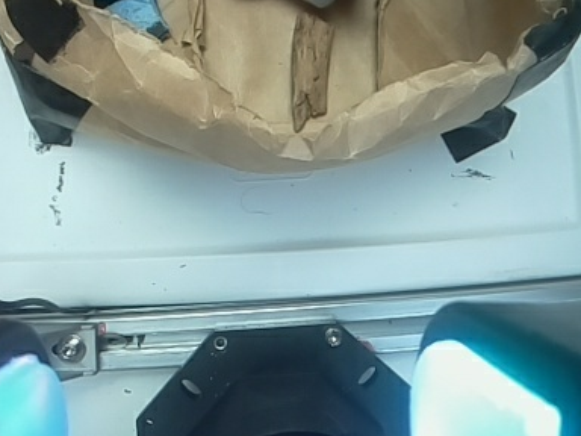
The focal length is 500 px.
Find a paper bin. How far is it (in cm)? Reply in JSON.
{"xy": [256, 132], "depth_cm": 17.1}
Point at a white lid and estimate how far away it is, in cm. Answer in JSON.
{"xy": [256, 212], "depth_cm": 27.6}
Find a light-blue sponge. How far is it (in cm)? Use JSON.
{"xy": [136, 6], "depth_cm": 26.6}
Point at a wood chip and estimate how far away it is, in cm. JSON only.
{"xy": [310, 61], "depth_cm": 27.0}
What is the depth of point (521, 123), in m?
0.28
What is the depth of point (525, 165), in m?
0.28
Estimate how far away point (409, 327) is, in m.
0.27
